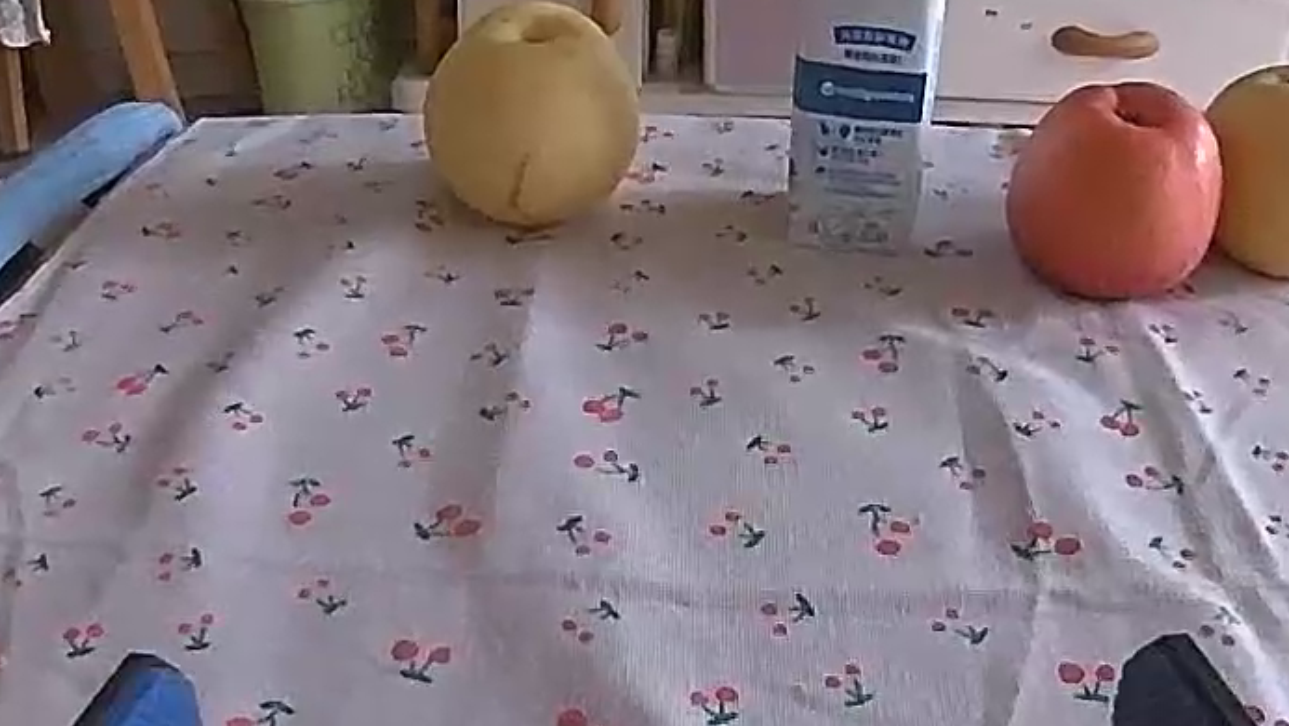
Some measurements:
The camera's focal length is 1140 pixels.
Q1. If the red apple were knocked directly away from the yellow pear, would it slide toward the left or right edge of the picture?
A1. Right.

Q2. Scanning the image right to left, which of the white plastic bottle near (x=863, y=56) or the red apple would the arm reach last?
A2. The white plastic bottle.

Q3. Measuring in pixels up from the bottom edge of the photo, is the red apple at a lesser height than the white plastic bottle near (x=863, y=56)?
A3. Yes.

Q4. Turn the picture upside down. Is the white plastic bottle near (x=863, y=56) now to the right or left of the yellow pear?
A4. Left.

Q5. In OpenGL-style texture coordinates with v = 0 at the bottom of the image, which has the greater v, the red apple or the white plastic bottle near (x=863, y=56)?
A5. The white plastic bottle.

